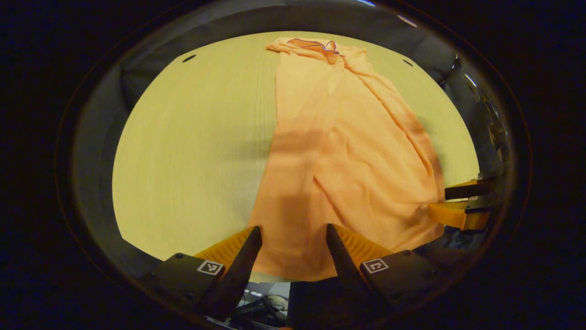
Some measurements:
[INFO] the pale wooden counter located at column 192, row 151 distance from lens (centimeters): 16.8
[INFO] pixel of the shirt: column 339, row 151
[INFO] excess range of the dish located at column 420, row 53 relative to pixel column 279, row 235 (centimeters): Dish not found.
